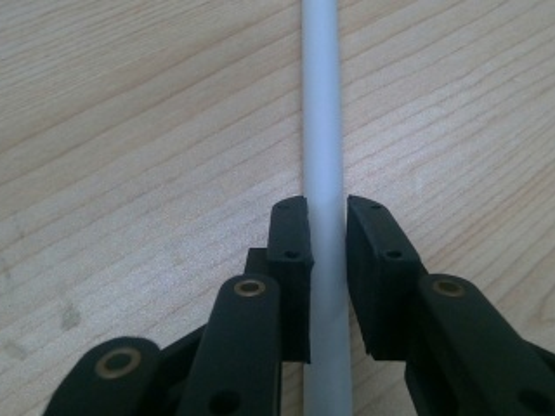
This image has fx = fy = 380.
Query: How far back from the lens is the rod near (321, 104)? Answer in a sentence.
Result: It's 11.2 centimeters away.
Query: Judge whether the surface at (498, 30) lies more than 6 centimeters away from the camera. Answer yes or no.
Result: yes
Query: So is the surface at (91, 247) further from the camera than 6 centimeters, would you say? Answer yes or no.
Result: yes
